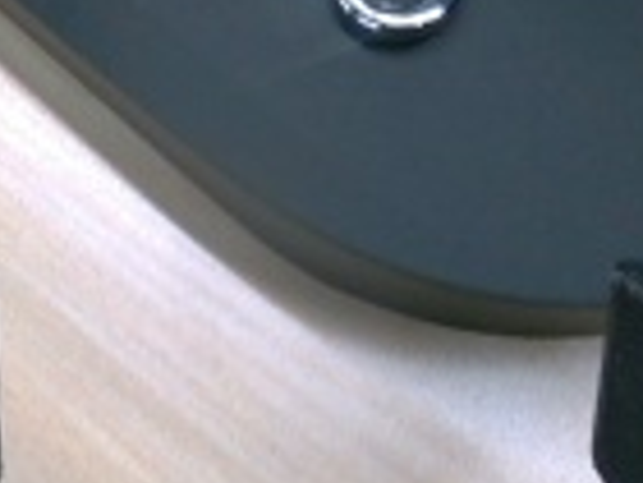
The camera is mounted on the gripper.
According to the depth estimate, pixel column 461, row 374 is 17 cm from the camera.
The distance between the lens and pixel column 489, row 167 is 17 cm.
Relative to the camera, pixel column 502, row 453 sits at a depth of 16 cm.
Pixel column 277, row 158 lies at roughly 17 cm from the camera.
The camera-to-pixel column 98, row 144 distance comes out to 18 cm.
